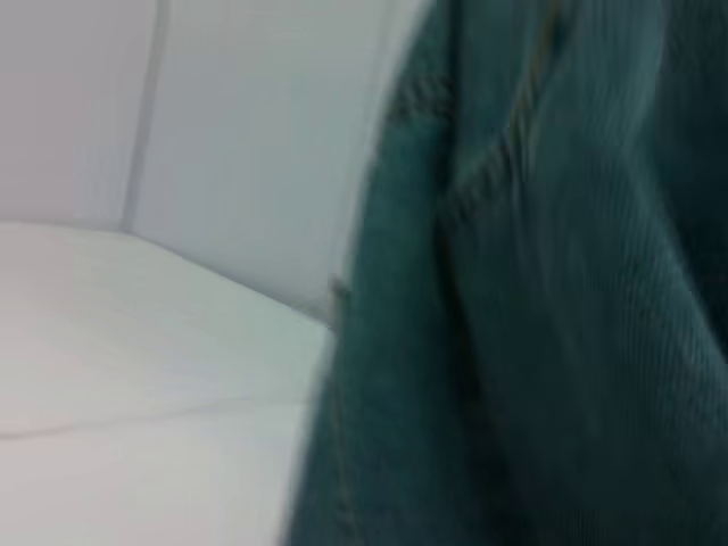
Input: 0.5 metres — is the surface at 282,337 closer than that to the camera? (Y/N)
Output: N.
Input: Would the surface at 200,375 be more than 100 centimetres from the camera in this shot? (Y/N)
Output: N.
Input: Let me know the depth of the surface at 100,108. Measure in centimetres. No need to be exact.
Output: The camera is 102 centimetres from the surface at 100,108.
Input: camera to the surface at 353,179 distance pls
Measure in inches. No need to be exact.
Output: Around 34 inches.
